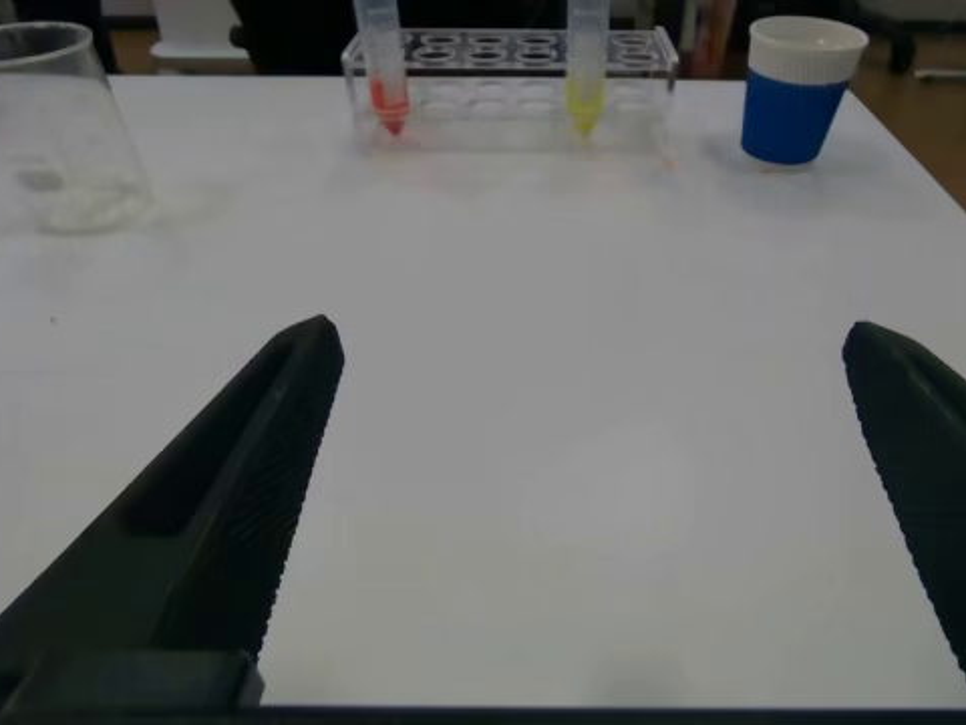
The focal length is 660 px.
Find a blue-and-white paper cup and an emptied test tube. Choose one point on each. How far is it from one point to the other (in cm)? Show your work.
Blue-and-white paper cup: at (806, 49), depth ~ 42.4 cm
Emptied test tube: at (377, 53), depth ~ 45.9 cm
Offset across the image ~ 28.9 cm
Depth offset = 45.9 - 42.4 = 3.5 cm
Distance = sqrt(offset across the image**2 + depth offset**2) = sqrt(28.9**2 + 3.5**2) = 29.1 cm
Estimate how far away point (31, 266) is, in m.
0.39
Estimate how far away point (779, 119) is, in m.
0.47
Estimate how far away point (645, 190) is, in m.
0.47
